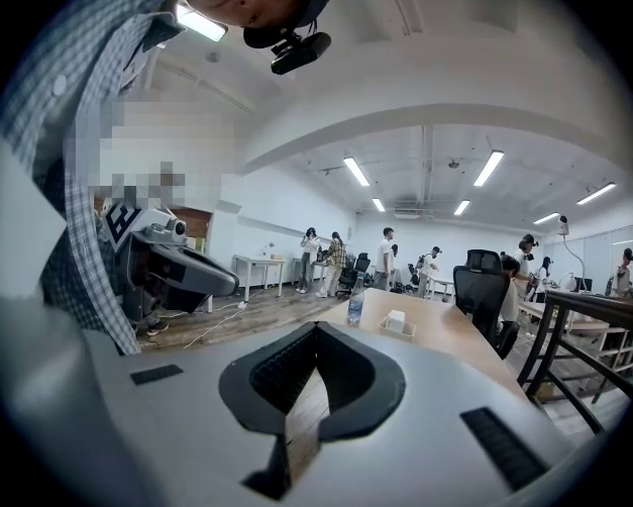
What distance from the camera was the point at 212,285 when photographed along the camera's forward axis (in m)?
0.150

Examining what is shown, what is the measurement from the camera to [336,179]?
429.7 centimetres

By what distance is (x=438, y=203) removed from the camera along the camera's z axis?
4436mm

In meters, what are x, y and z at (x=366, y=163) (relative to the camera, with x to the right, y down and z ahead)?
(1.148, -2.062, 3.071)

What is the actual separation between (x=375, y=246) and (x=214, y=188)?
5690 millimetres

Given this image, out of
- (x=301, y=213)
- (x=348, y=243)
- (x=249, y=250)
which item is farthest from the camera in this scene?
(x=348, y=243)

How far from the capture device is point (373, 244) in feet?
19.880

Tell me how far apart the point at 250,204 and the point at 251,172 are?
74.6 centimetres

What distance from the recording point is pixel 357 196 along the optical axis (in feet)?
17.570

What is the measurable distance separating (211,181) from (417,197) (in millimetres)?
5816

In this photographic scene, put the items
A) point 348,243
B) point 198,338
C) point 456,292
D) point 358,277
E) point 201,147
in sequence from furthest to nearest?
point 348,243
point 201,147
point 198,338
point 456,292
point 358,277

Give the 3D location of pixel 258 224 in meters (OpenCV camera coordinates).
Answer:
(-1.175, -0.586, 2.969)

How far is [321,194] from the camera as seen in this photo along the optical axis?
4389mm

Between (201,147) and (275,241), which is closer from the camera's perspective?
(201,147)

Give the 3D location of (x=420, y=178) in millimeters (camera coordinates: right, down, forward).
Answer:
(2835, -2053, 3418)

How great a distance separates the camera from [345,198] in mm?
5453

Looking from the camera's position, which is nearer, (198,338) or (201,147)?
(198,338)

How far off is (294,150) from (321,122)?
480 millimetres

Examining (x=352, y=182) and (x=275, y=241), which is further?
(x=352, y=182)

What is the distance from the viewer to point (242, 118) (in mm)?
1999

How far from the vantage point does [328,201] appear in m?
4.714

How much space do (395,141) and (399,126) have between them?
211.6cm

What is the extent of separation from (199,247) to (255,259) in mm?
967
